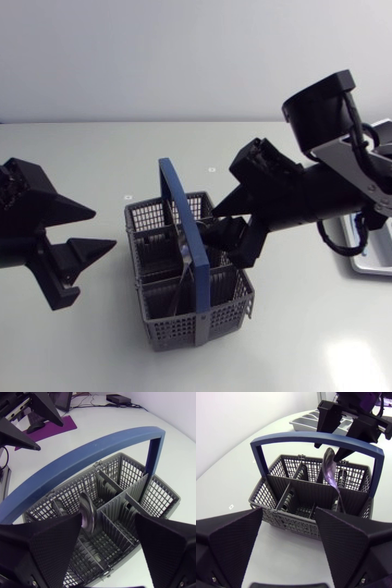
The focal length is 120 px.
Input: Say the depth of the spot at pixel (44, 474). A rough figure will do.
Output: The spot at pixel (44, 474) sits 8 cm from the camera.
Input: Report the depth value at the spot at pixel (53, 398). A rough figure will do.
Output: The spot at pixel (53, 398) sits 89 cm from the camera.
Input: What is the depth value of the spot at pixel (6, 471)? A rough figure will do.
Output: From the lens, the spot at pixel (6, 471) is about 37 cm away.
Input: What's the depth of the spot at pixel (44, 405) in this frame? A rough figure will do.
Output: From where the picture was taken, the spot at pixel (44, 405) is about 14 cm away.
